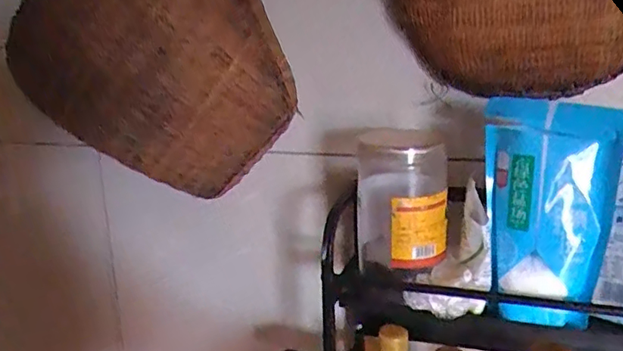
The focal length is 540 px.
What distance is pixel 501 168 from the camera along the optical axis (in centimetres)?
47.6

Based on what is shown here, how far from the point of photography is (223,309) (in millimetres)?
783

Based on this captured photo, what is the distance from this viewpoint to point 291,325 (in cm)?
73.0

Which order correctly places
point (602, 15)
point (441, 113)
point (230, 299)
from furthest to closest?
point (230, 299) > point (441, 113) > point (602, 15)

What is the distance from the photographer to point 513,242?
0.476m

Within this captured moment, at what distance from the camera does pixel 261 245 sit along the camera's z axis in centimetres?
73.5

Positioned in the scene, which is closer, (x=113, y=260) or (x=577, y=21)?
(x=577, y=21)

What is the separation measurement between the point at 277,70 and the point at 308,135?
0.285ft

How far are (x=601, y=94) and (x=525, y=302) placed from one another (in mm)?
220

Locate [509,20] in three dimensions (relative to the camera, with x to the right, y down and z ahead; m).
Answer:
(0.183, -0.143, 0.499)

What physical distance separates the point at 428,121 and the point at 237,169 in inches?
9.47

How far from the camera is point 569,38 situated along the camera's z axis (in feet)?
1.605

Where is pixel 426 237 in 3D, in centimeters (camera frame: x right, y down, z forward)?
(10.6, 5.7, 50.0)

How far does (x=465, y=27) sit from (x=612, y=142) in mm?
175

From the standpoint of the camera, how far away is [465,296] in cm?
48.6

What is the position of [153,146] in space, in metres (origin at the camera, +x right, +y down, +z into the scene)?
(-0.184, -0.034, 0.633)

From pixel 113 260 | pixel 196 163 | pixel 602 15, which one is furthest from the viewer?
pixel 113 260

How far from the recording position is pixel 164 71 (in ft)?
1.978

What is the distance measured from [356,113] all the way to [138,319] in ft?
1.683

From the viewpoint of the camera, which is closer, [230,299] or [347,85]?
[347,85]

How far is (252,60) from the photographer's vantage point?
586mm

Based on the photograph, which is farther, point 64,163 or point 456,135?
point 64,163

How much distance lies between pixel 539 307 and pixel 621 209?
110mm
